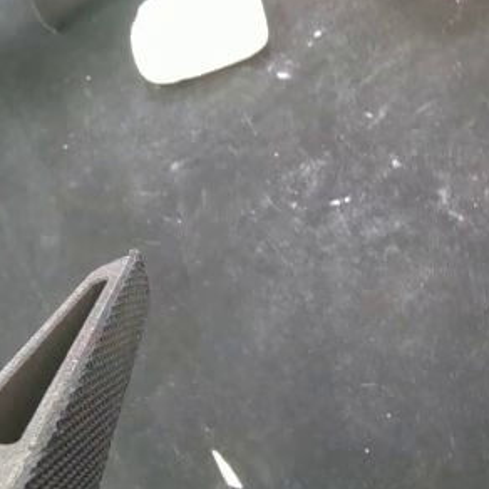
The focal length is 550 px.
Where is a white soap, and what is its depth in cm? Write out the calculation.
Position in the image: (198, 34)
Endpoints: (131, 40), (267, 40)
Span in pixels = 267 - 131 = 136 px
Physical span: about 9.0 cm
Distance = focal length * physical span / span in pixels = 550 * 9.0 / 136 = 36.4 cm
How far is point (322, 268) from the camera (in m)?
0.284
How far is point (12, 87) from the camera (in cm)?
39.0
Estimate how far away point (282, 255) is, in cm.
29.2
